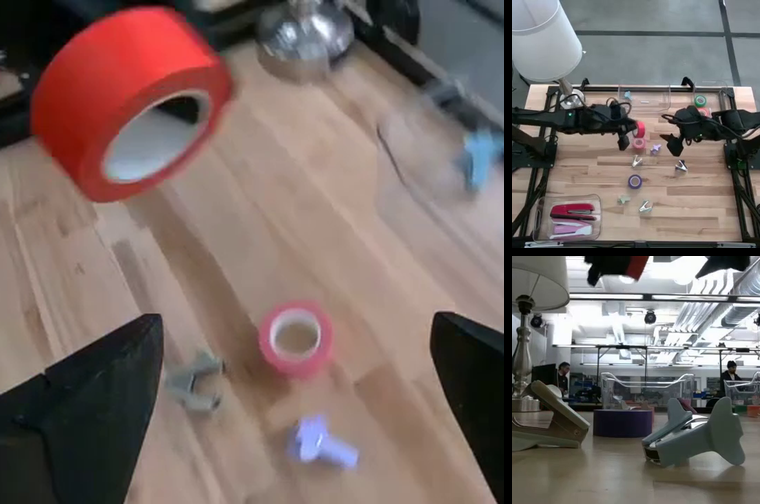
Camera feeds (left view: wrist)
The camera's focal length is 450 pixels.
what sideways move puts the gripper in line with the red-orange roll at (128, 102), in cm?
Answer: 4.7 cm to the left
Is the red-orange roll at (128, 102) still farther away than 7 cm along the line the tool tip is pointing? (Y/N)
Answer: N
